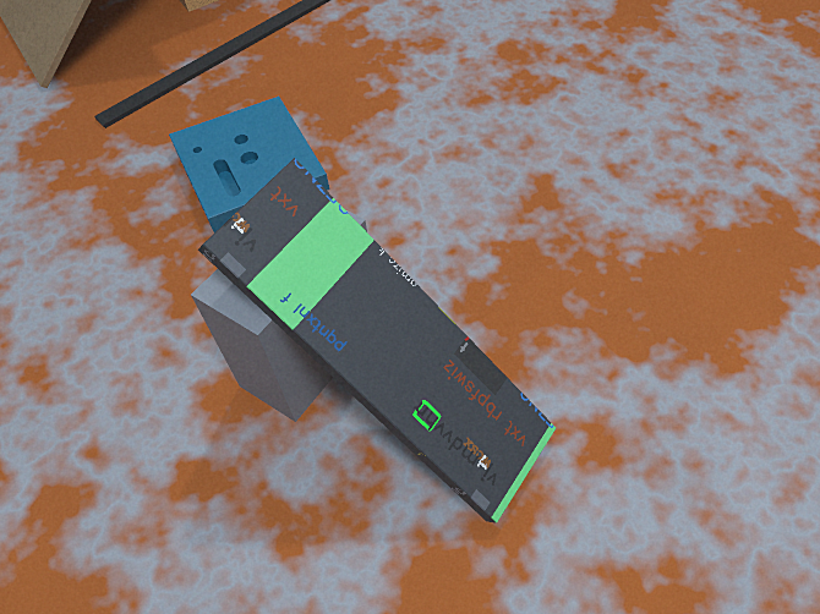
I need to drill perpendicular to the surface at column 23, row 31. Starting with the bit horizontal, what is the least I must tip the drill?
48 degrees
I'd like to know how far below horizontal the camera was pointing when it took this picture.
55 degrees
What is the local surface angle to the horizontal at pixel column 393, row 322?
38 degrees
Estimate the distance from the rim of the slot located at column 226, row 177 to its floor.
1.1 cm
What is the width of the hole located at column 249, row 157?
1.2 cm
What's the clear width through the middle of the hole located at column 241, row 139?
0.9 cm
